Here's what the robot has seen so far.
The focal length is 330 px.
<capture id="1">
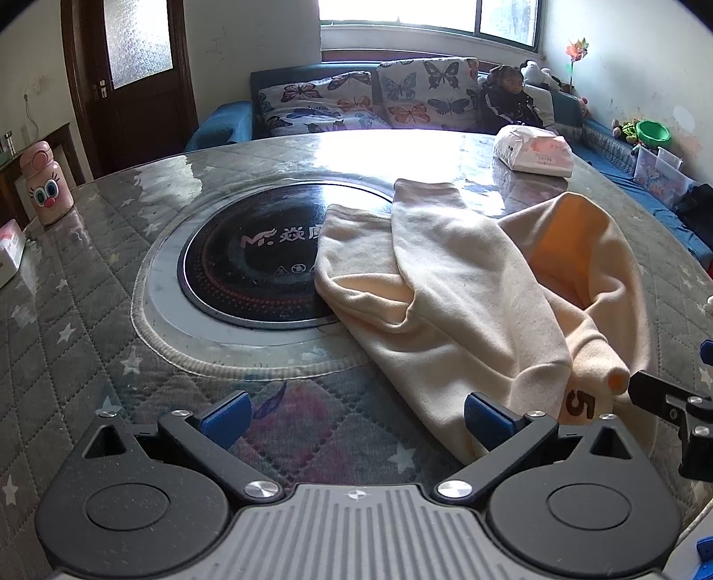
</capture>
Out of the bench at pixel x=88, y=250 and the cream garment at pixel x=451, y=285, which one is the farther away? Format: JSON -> {"answer": "bench"}
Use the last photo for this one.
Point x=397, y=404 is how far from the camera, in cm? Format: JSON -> {"answer_cm": 18.7}
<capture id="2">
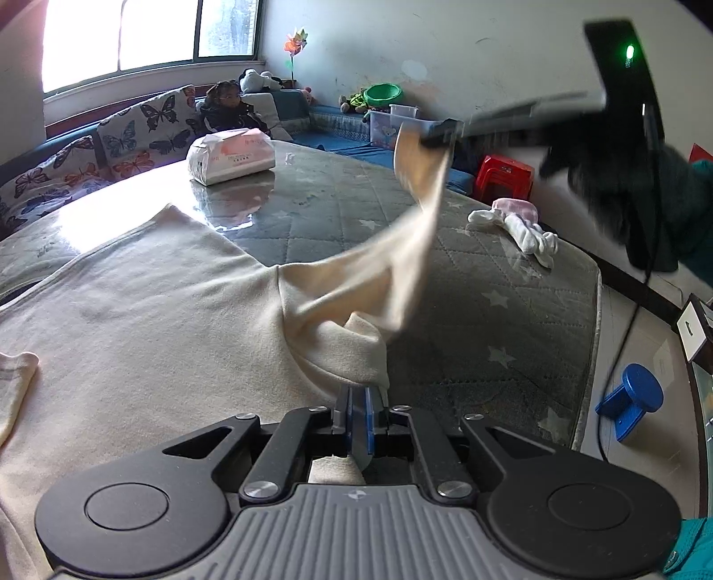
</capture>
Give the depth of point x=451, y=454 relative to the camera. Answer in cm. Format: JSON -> {"answer_cm": 7.6}
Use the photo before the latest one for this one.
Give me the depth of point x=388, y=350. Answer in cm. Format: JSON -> {"answer_cm": 19.7}
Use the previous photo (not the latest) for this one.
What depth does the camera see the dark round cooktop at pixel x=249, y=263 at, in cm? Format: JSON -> {"answer_cm": 28.2}
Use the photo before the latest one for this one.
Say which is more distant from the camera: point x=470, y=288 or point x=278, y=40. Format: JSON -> {"answer": "point x=278, y=40"}
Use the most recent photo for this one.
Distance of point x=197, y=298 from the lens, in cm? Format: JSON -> {"answer_cm": 22.1}
